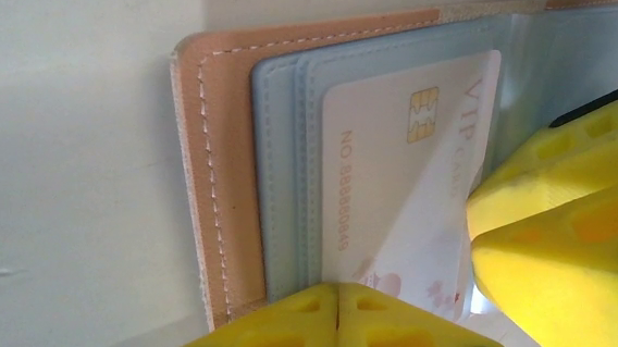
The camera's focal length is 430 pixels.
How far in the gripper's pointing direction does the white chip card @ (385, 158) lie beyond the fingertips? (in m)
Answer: 0.013
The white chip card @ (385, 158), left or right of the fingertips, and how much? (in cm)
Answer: right 1.0
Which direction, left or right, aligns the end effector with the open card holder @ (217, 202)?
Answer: left
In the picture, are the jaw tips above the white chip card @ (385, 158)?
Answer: no
